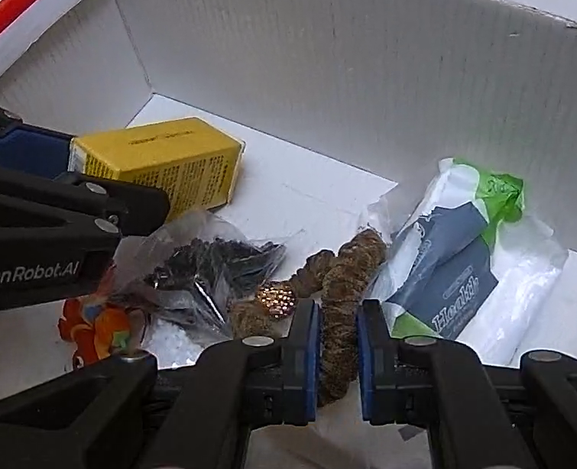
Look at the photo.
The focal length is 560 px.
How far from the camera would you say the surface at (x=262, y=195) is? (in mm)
253 mm
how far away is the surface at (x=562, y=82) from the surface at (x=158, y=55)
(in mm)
187 mm
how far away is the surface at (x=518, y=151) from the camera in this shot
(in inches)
7.5 in
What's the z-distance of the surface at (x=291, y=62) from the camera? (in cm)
22.3 cm
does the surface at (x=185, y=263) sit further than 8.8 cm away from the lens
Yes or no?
Yes
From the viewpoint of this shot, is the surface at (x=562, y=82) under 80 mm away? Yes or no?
No
